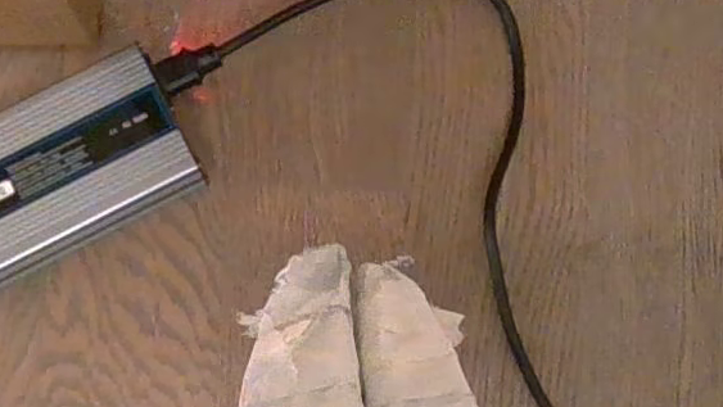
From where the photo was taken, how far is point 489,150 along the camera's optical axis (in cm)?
62.8

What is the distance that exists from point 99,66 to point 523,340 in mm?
351

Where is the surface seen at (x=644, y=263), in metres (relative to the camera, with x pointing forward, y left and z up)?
(0.621, -0.198, -0.045)

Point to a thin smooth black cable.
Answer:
[506, 163]

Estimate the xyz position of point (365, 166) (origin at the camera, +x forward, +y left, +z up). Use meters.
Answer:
(0.618, 0.000, 0.026)

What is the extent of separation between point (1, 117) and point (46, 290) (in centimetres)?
12.6

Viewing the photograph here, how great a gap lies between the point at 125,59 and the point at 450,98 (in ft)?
0.765

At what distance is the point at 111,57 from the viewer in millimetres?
567

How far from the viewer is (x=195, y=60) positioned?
0.591 m

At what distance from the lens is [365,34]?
25.10 inches

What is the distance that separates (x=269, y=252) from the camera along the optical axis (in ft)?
1.970

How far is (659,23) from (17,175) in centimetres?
47.1

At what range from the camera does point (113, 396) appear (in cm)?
57.0

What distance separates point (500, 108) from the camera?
0.635m

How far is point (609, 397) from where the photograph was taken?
1.968ft
